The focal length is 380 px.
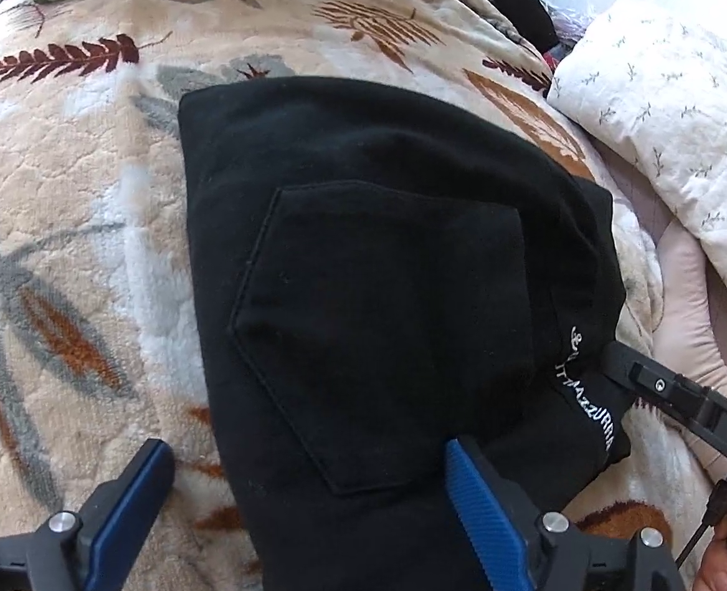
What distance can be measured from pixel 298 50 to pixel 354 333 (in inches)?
9.75

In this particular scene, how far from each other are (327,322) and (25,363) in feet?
0.351

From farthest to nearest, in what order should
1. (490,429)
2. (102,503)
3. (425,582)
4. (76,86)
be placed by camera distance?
(76,86)
(490,429)
(425,582)
(102,503)

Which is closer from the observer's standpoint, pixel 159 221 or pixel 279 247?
pixel 279 247

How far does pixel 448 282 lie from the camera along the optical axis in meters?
0.115

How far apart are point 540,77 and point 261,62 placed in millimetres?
365

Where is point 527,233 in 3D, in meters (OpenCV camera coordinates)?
(0.062, -0.024, 0.133)

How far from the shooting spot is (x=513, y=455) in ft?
0.381

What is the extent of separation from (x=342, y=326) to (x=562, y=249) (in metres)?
0.101

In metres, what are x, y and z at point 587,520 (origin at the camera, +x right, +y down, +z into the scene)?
(0.118, 0.105, 0.143)

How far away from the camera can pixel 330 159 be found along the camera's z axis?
0.363ft

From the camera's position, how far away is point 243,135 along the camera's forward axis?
117 mm

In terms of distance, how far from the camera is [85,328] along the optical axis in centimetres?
10.7

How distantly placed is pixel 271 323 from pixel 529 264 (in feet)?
0.319

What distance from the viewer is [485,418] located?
0.380 feet

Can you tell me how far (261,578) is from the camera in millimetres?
91

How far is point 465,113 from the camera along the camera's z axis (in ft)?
0.443

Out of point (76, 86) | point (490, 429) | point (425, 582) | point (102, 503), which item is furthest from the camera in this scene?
point (76, 86)

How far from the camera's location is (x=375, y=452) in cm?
9.6

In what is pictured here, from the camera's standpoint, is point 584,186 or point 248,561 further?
point 584,186

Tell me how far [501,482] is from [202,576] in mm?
92

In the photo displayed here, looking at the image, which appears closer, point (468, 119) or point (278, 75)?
point (468, 119)

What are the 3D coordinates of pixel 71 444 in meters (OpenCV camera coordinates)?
(-0.091, 0.046, 0.088)
